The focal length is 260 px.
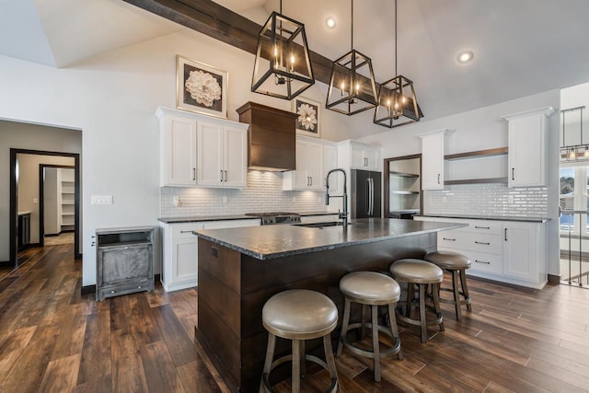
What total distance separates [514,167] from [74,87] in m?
6.18

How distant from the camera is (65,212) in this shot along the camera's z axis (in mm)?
8344

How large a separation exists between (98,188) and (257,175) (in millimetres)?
2395

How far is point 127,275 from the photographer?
3.23 meters

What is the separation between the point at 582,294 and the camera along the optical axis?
127 inches

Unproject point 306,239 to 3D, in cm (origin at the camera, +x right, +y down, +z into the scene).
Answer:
(8, 28, 169)

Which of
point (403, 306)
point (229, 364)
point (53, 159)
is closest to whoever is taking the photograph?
point (229, 364)

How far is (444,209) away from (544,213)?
1.34 metres

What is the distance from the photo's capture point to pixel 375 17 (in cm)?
391

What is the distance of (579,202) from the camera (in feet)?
20.4

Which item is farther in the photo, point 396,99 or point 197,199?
point 197,199

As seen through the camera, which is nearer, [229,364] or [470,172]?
[229,364]

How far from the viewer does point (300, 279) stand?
1815 mm

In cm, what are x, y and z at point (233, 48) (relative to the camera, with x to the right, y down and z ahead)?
(-107, -259, 448)

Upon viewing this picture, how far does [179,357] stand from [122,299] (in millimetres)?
1649

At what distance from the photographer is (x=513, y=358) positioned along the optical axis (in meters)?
1.94

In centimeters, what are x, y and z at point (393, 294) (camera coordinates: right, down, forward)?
(66, 66, 171)

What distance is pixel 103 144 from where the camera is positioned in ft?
11.3

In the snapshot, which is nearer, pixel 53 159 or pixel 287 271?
pixel 287 271

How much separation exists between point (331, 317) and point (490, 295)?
2.96m

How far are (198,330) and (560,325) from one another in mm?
3370

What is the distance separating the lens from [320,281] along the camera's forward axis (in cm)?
193

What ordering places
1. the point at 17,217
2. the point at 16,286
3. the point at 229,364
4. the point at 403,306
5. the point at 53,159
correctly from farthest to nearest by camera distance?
the point at 53,159
the point at 17,217
the point at 16,286
the point at 403,306
the point at 229,364
